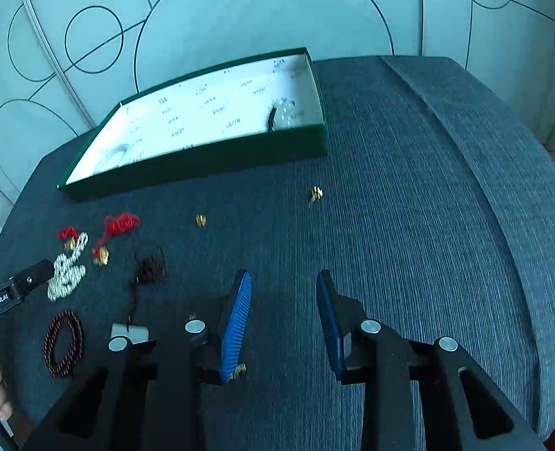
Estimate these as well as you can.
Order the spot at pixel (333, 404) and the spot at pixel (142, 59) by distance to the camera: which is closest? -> the spot at pixel (333, 404)
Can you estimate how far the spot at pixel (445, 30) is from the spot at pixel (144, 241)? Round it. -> 60 centimeters
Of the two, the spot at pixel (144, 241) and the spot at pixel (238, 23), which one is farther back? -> the spot at pixel (238, 23)
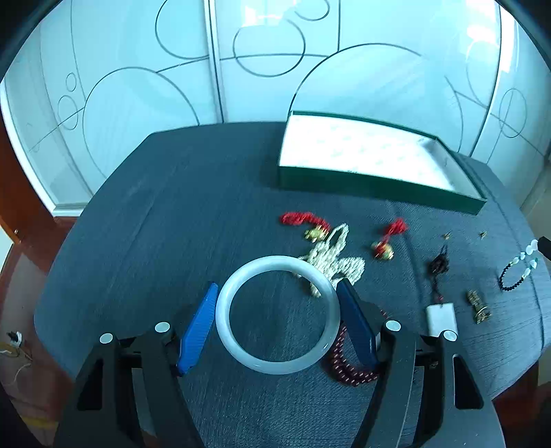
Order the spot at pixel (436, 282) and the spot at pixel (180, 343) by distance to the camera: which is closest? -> the spot at pixel (180, 343)
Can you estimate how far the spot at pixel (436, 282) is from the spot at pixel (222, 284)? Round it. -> 21 centimeters
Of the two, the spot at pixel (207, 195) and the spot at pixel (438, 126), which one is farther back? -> the spot at pixel (438, 126)
